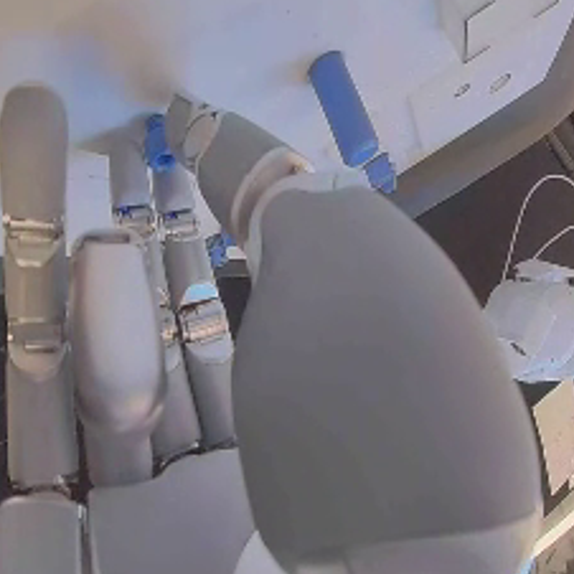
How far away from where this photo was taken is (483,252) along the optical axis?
28.75 inches

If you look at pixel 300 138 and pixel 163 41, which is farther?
pixel 300 138

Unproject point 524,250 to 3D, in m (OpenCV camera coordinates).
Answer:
(0.552, -0.056, 0.695)

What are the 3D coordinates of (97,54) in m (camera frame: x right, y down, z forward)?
(-0.061, -0.059, 0.090)

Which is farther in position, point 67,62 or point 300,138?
point 300,138

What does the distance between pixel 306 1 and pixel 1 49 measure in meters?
0.105

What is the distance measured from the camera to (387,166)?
266 millimetres

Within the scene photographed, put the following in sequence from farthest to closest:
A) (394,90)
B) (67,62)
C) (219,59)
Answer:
1. (394,90)
2. (219,59)
3. (67,62)

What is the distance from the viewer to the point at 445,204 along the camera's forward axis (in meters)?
0.752

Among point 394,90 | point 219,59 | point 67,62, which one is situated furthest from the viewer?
point 394,90

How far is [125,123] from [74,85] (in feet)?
0.092

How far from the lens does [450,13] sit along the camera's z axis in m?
0.133

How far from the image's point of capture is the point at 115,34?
8.7cm

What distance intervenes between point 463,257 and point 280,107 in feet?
2.367

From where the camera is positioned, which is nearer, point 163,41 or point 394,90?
point 163,41

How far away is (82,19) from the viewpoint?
77 millimetres

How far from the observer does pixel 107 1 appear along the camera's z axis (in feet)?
0.253

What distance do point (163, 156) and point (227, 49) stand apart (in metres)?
0.041

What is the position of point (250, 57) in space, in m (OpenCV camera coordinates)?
(-0.014, -0.073, 0.124)

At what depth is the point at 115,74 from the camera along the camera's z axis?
0.100 meters

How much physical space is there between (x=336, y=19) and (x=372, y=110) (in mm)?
90

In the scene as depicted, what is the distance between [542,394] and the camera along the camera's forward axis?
3.310 feet

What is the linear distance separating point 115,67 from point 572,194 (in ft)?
2.973
